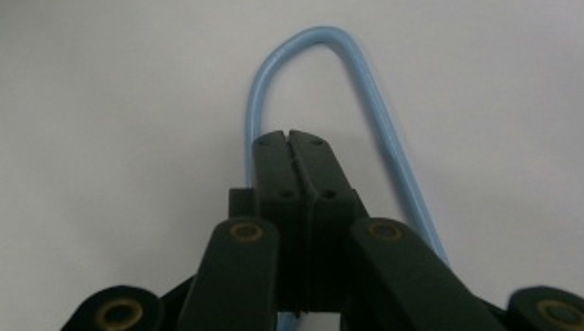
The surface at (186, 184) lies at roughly 11.4cm from the camera.
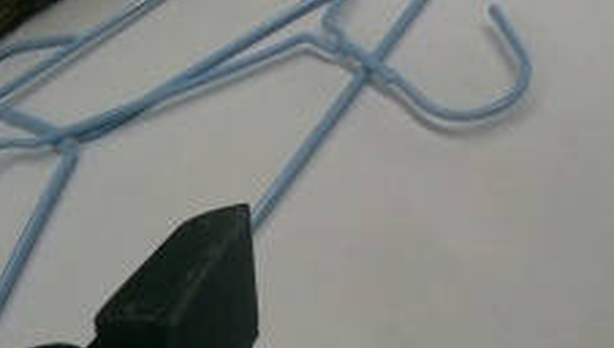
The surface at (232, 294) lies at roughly 8.6cm from the camera.
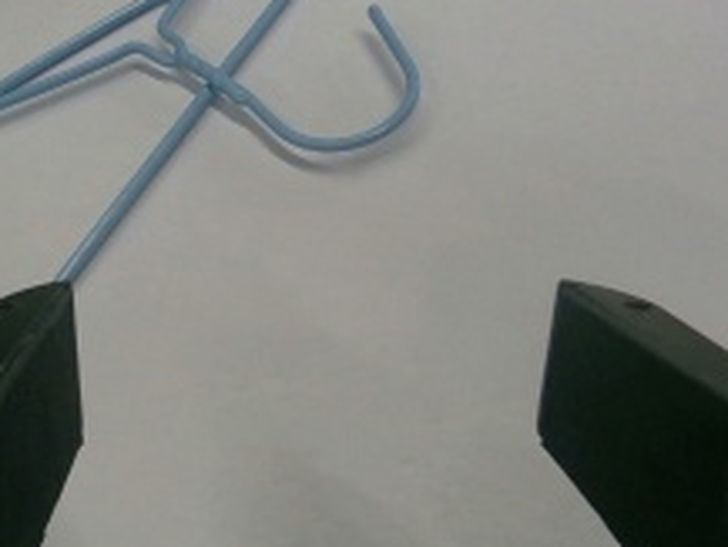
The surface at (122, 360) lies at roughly 19.2cm from the camera.
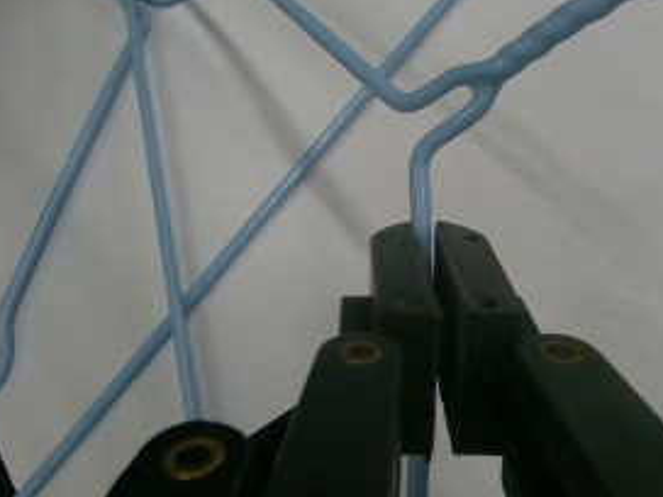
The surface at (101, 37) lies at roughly 22.6cm from the camera.
